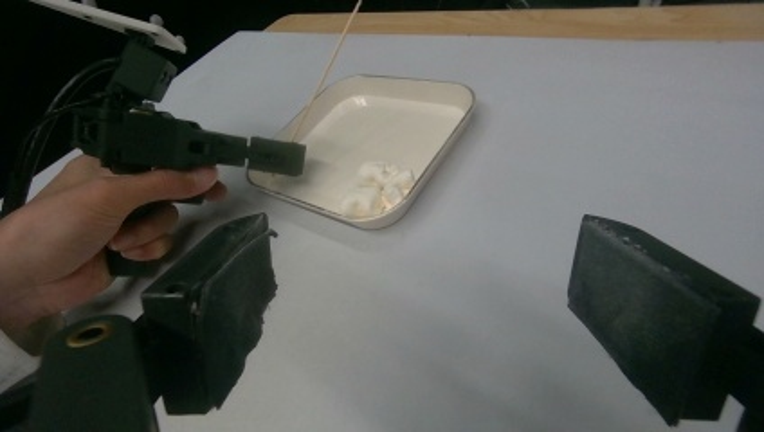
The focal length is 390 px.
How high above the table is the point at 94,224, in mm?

around 73mm

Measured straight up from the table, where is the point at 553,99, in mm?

around 0mm

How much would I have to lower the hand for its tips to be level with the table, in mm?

around 102mm

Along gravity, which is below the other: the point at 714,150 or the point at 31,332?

the point at 714,150

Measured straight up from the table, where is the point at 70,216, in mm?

around 82mm

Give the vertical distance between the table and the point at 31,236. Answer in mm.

around 82mm

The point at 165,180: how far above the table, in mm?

around 69mm

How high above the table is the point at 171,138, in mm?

around 86mm

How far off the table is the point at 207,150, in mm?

around 69mm

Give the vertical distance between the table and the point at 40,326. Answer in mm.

around 32mm

